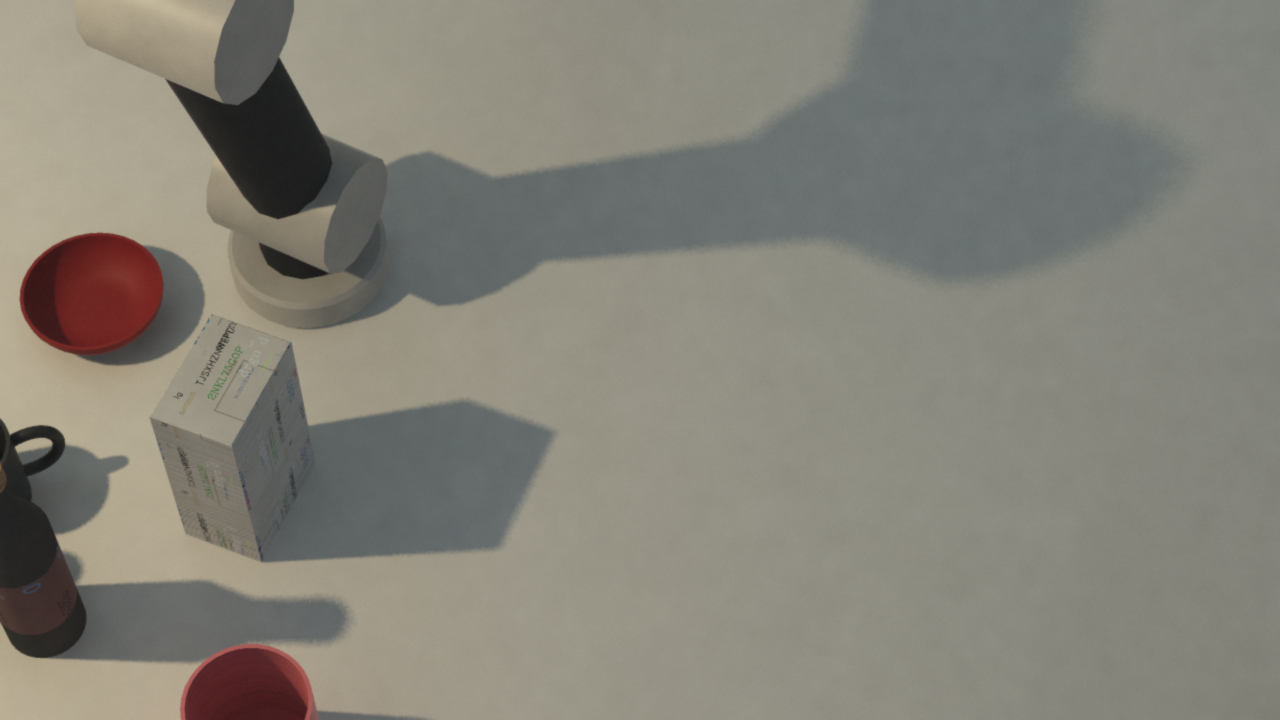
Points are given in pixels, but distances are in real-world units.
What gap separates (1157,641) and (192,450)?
2.417 feet

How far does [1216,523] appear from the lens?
1.788m

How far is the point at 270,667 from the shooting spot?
161.8cm

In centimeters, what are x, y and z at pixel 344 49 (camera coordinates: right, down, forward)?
(-26.3, -27.7, 202.8)

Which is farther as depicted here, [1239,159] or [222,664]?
[1239,159]

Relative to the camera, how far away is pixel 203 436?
5.271ft

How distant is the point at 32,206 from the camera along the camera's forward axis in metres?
1.928

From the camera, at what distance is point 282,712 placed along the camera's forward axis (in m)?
1.681

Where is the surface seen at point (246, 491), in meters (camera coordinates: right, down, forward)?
(-0.288, 0.096, 1.663)

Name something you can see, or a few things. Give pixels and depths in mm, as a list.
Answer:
- mug [30,468]: 1764 mm
- box [234,437]: 1606 mm

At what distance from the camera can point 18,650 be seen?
1.706 m

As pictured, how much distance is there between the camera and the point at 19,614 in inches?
64.64

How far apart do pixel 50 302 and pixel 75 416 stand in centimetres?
10.9

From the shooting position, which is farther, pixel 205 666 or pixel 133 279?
pixel 133 279

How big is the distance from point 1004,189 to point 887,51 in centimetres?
17.8

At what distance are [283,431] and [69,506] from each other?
0.666ft

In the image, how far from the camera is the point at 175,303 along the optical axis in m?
1.878

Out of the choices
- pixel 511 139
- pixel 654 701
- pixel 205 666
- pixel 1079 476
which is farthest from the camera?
pixel 511 139
